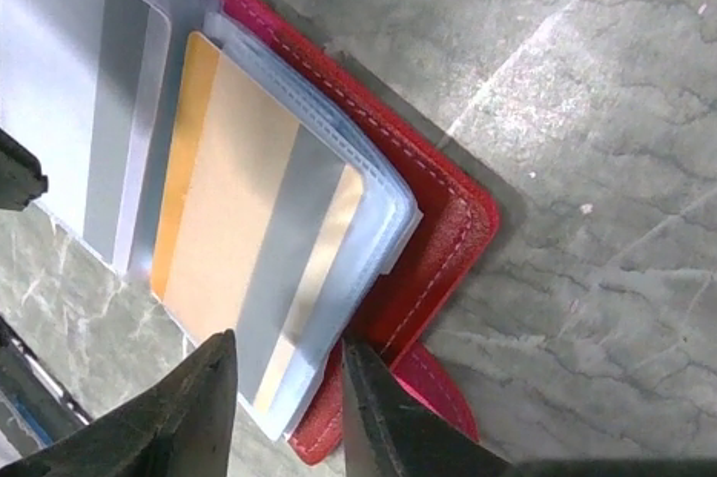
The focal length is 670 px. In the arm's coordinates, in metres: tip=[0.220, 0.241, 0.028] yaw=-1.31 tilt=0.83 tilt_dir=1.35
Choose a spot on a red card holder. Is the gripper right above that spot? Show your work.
Red card holder: pixel (459, 210)
Where the gripper would land: (301, 339)
Error right in the picture ≈ 0.032 m
Error up in the picture ≈ 0.039 m
Picture right, in the arm's axes = (cos(yaw), sin(yaw)) = (cos(-1.31), sin(-1.31)) = (0.258, -0.966)
Picture up, in the arm's axes = (-sin(yaw), cos(yaw)) = (0.966, 0.258)
Move = error right × picture right + error up × picture up = 0.032 × (0.258, -0.966) + 0.039 × (0.966, 0.258) = (0.046, -0.021) m
New position = tip + move = (0.220, 0.241) + (0.046, -0.021) = (0.266, 0.220) m
Length of the move = √(0.046² + (-0.021)²) = 0.051 m
Lined up (within 0.02 m)? 0.051 ≥ 0.02, so no
